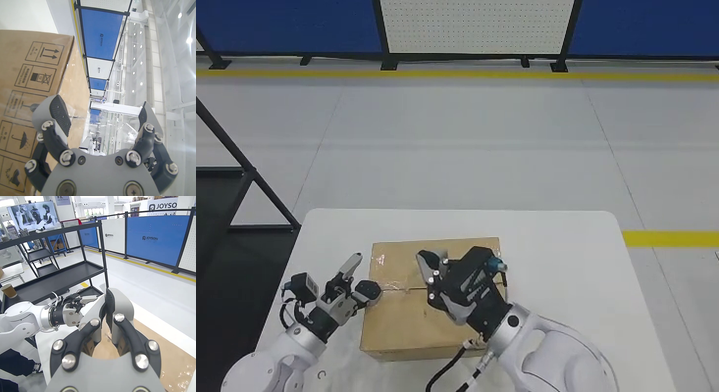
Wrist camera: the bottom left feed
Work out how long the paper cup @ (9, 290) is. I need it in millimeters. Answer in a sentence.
It measures roughly 96mm.
